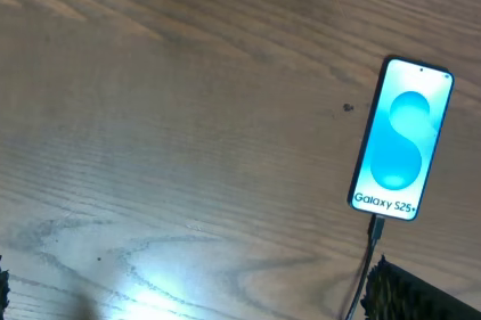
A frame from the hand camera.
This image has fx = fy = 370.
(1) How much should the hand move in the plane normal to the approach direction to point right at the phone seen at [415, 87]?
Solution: right by 0.230 m; down by 0.034 m
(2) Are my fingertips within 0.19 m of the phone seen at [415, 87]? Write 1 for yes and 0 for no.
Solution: 0
